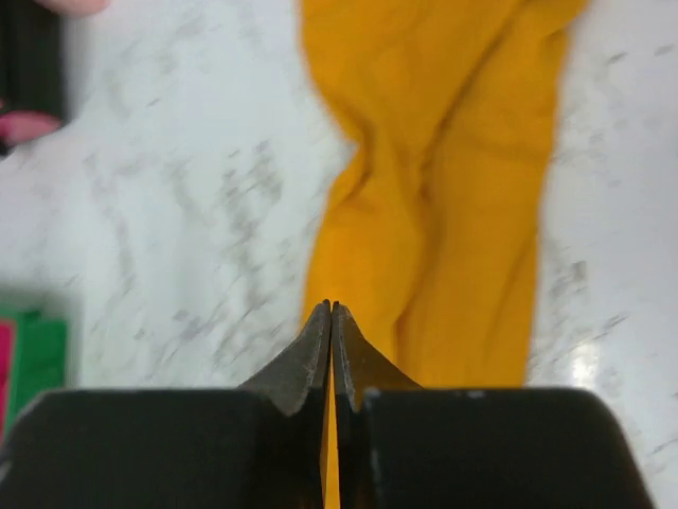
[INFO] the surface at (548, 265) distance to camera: 29.2 cm
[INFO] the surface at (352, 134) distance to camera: 33.3 cm
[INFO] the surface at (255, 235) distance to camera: 38.7 cm
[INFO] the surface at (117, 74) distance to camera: 46.1 cm
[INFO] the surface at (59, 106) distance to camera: 47.9 cm
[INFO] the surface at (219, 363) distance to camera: 40.2 cm
